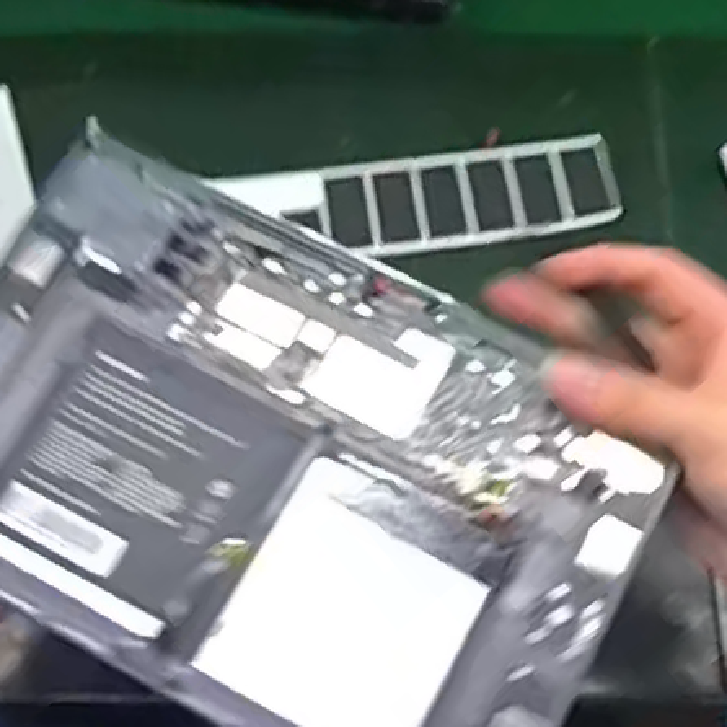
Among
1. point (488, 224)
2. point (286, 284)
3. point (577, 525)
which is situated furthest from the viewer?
point (488, 224)

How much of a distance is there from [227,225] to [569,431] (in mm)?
149

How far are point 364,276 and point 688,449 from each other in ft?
0.437

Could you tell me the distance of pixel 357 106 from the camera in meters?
0.609

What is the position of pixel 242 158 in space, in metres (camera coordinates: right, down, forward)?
(-0.068, -0.115, 0.594)

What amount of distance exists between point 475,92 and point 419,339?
0.900 feet

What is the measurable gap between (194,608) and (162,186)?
0.532ft

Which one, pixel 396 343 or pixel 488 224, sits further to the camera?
pixel 488 224

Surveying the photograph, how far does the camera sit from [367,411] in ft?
1.197

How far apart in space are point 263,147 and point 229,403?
268mm

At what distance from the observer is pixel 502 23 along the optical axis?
0.623 metres

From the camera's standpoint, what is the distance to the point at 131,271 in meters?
0.390

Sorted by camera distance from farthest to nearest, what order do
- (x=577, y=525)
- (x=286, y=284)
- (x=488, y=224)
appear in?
(x=488, y=224) > (x=286, y=284) > (x=577, y=525)

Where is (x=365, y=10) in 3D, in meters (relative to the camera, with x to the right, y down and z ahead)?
(0.002, -0.211, 0.638)

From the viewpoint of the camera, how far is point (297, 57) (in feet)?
2.054

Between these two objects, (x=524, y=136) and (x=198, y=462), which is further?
(x=524, y=136)

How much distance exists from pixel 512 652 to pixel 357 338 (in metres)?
0.127

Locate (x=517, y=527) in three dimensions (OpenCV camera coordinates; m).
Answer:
(0.054, 0.057, 0.347)

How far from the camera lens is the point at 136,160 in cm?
40.2

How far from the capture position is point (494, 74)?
60.7cm

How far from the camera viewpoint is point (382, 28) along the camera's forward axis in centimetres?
63.3

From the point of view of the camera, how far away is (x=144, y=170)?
402 millimetres

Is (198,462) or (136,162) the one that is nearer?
(198,462)
